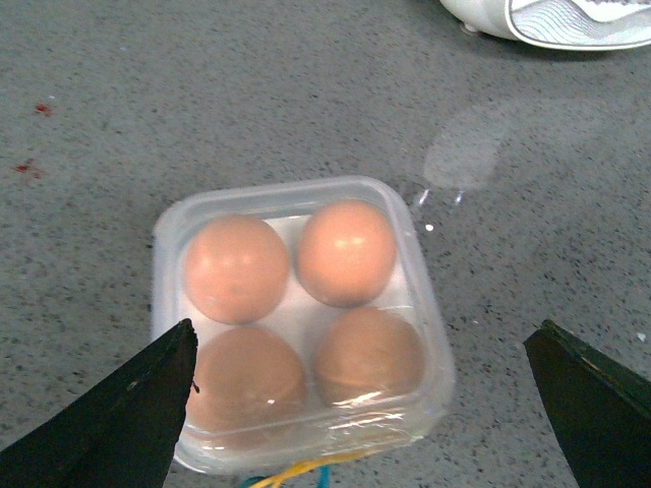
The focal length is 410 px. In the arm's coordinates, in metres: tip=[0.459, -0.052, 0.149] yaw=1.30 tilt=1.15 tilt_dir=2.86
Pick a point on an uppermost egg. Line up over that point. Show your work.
Uppermost egg: pixel (347, 244)
Spot straight below the gripper: (346, 384)
Offset right in the image: about 0.001 m
Offset up in the image: about 0.049 m
Image right, in the arm's axes = (cos(yaw), sin(yaw)) = (cos(1.30), sin(1.30)) = (0.267, 0.964)
Image up, in the arm's axes = (-sin(yaw), cos(yaw)) = (-0.964, 0.267)
Move = offset right * image right + offset up * image up = 0.001 * (0.267, 0.964) + 0.049 * (-0.964, 0.267) = (-0.047, 0.014) m
Target = tip + move = (0.459, -0.052) + (-0.047, 0.014) = (0.412, -0.038) m
Length of the move = sqrt((-0.047)^2 + 0.014^2) = 0.049 m
Already lined up (within 0.02 m)? 0.049 >= 0.02, so no
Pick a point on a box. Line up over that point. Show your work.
Box: pixel (385, 424)
Spot straight below the gripper: (346, 384)
Offset right in the image: about 0.014 m
Offset up in the image: about -0.010 m
Image right, in the arm's axes = (cos(yaw), sin(yaw)) = (cos(1.30), sin(1.30)) = (0.267, 0.964)
Image up, in the arm's axes = (-sin(yaw), cos(yaw)) = (-0.964, 0.267)
Move = offset right * image right + offset up * image up = 0.014 * (0.267, 0.964) + (-0.010) * (-0.964, 0.267) = (0.013, 0.011) m
Target = tip + move = (0.459, -0.052) + (0.013, 0.011) = (0.472, -0.041) m
Length of the move = sqrt(0.013^2 + 0.011^2) = 0.017 m
Already lined up (within 0.02 m)? 0.017 < 0.02, so yes
